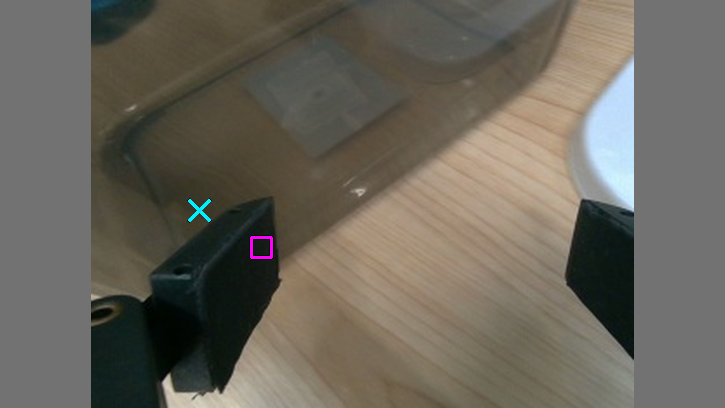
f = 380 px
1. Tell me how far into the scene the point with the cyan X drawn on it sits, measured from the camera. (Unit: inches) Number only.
5.8
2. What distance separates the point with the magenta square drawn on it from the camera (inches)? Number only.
3.4
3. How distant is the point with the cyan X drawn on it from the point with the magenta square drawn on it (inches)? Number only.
2.9
